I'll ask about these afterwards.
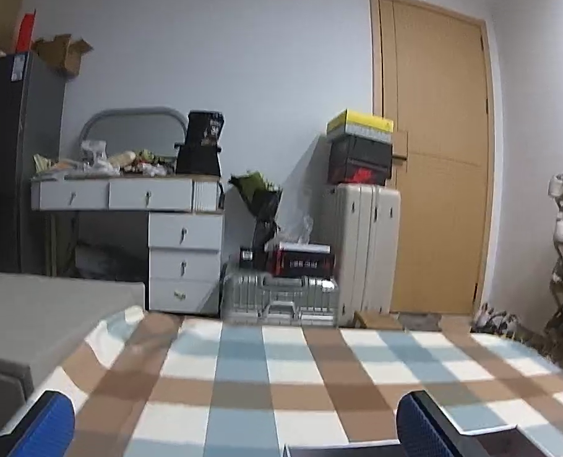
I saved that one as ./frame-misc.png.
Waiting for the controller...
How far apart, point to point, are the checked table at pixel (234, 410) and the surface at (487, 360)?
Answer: 41 centimeters
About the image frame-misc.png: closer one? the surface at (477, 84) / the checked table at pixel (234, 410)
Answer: the checked table at pixel (234, 410)
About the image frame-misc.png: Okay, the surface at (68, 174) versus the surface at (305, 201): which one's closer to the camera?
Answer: the surface at (68, 174)
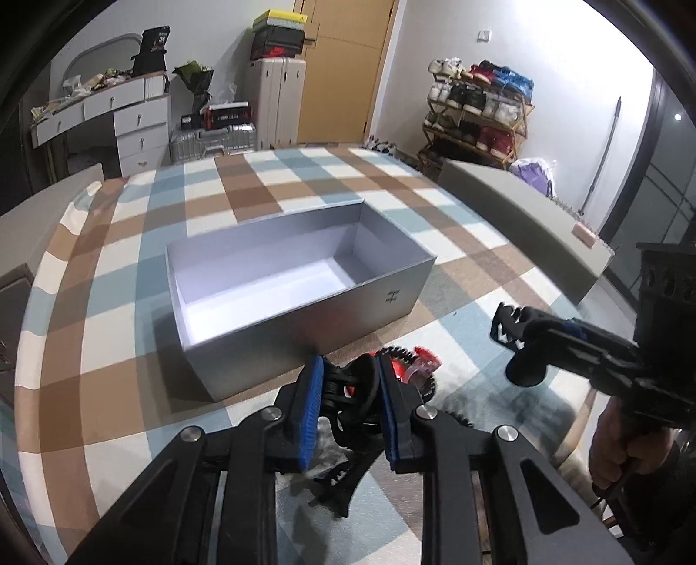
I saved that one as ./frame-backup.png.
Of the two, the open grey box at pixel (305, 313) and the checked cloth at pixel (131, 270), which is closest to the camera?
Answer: the open grey box
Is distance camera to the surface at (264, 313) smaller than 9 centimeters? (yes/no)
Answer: no
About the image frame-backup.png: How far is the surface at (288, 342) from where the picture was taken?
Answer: 16 centimeters
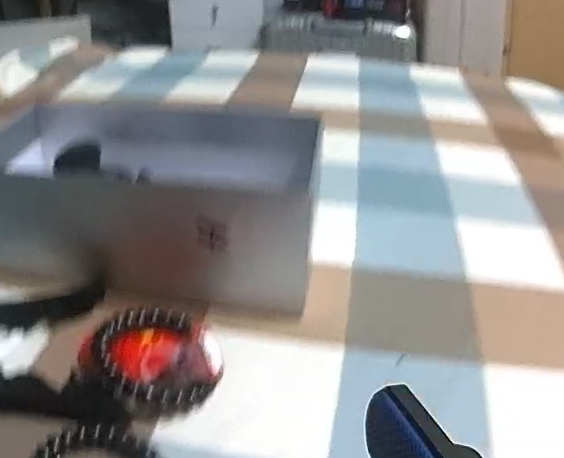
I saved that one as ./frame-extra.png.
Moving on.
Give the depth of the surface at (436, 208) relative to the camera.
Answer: 34 centimeters
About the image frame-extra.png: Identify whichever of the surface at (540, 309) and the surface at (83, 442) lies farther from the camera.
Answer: the surface at (540, 309)
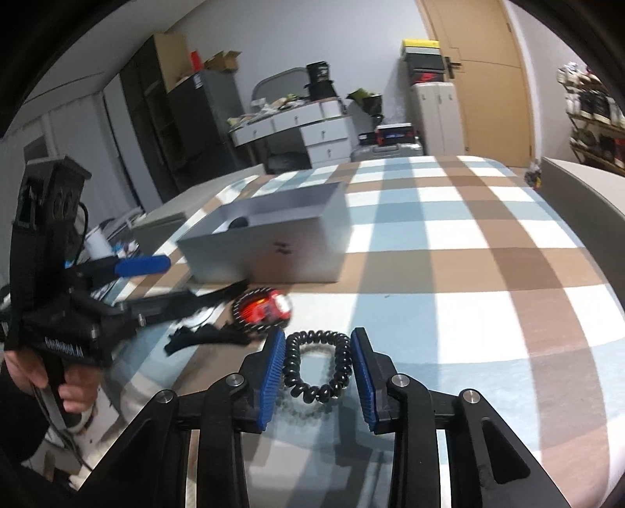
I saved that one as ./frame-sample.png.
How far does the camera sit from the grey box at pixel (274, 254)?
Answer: 22 centimeters
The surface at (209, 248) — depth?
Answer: 23 centimeters
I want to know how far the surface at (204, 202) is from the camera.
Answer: 54 centimeters
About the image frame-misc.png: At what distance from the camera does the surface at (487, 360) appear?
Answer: 51 centimeters
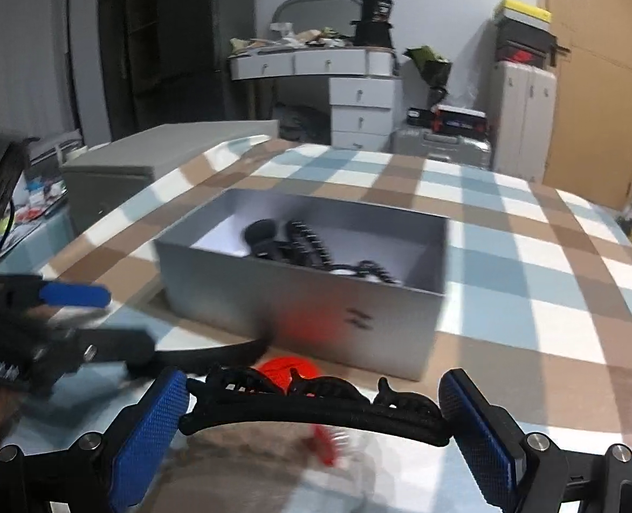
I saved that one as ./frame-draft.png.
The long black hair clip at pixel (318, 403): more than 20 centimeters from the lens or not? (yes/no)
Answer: no
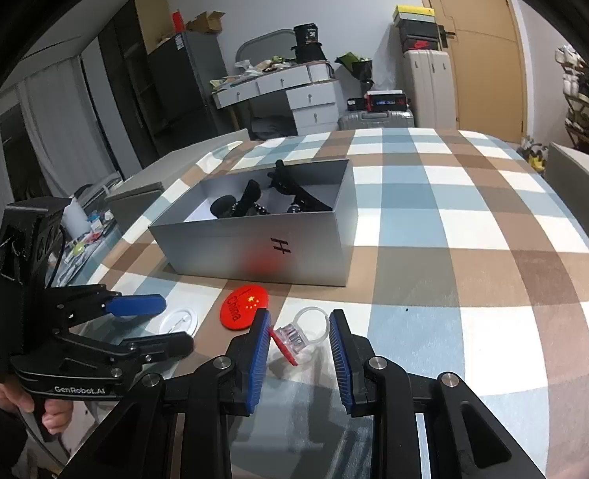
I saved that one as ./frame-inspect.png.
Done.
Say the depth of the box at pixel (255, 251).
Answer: 18 centimeters
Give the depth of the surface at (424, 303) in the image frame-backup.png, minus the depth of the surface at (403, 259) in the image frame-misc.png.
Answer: -206 centimeters
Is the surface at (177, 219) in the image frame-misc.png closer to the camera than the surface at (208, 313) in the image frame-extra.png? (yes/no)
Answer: no
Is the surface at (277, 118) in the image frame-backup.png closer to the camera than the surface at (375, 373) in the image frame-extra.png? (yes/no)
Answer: no
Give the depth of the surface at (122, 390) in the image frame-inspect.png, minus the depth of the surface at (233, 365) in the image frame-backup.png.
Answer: -5 centimeters
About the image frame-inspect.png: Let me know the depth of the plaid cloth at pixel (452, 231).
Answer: 19 centimeters
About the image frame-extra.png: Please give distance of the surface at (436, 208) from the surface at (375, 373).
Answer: 15 centimeters
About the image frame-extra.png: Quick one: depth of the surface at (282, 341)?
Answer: 23 centimeters
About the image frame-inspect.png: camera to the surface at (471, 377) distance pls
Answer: 9 centimeters
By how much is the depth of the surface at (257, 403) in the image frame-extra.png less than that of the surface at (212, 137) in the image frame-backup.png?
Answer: 86 centimeters
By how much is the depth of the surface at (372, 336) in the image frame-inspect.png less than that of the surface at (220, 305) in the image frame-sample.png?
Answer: 9 centimeters
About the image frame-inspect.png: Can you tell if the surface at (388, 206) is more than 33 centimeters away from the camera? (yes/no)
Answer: no
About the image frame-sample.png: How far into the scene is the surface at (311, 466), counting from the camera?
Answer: 10 centimeters
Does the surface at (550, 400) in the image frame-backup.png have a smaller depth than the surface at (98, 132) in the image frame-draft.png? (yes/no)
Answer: yes
